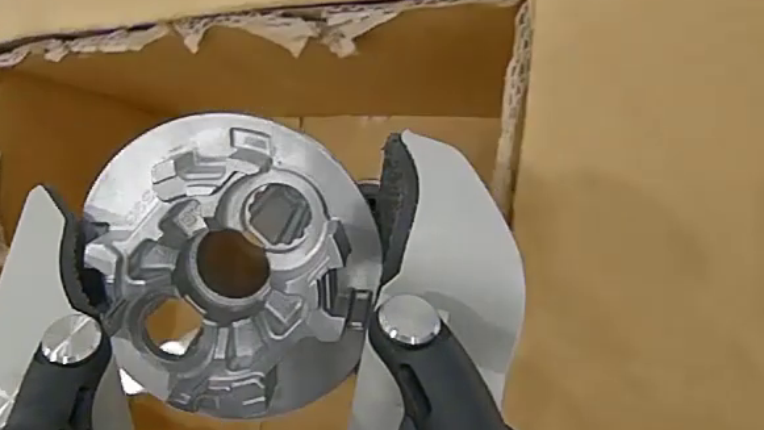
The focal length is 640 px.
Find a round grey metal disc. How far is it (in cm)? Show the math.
Location: (224, 282)
Opposite edges: (232, 115), (232, 417)
Apparent size = 417 − 115 = 302 px
Actual size ≈ 5.8 cm
Depth = focal length × actual size / apparent size = 640 × 5.8 / 302 = 12.3 cm
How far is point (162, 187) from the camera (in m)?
0.12
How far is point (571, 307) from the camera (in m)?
0.15
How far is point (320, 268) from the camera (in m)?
0.12
